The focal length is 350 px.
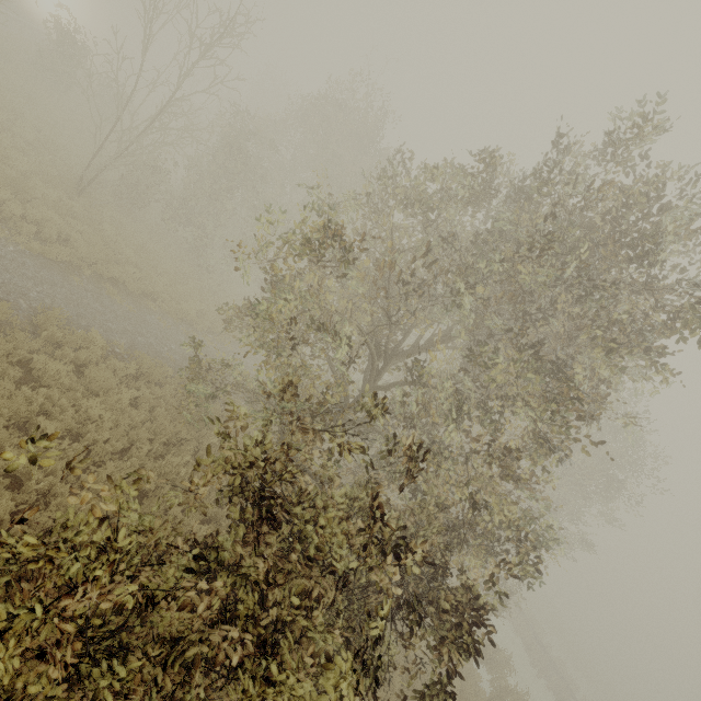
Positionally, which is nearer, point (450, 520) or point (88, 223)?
point (450, 520)

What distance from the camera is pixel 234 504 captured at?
4160mm

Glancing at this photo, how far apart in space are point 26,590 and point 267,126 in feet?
74.9

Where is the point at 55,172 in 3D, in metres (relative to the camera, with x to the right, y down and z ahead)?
(-11.22, -6.77, 13.33)

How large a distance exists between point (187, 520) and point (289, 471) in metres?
6.01

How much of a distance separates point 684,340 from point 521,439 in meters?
2.74

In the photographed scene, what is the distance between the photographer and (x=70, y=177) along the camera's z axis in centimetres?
1417

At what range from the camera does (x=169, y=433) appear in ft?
30.3

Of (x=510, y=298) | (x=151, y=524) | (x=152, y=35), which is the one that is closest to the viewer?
(x=151, y=524)

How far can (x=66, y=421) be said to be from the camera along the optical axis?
293 inches

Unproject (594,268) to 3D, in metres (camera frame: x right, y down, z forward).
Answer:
(4.19, -1.40, 6.02)

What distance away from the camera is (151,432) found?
9406 millimetres

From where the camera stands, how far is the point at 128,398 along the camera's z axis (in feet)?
29.6

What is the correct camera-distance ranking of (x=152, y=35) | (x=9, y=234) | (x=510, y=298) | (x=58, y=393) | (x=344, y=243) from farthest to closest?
(x=152, y=35), (x=9, y=234), (x=58, y=393), (x=510, y=298), (x=344, y=243)

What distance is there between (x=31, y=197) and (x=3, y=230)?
2.33 metres

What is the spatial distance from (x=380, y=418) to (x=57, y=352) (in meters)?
8.53

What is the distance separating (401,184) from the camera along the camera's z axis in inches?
310

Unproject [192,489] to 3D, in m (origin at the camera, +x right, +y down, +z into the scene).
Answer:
(-1.66, 1.45, 3.67)

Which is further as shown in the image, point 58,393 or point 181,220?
point 181,220

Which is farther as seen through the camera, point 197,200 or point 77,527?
point 197,200

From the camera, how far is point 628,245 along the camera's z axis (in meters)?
5.15

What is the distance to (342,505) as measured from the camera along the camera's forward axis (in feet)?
13.3
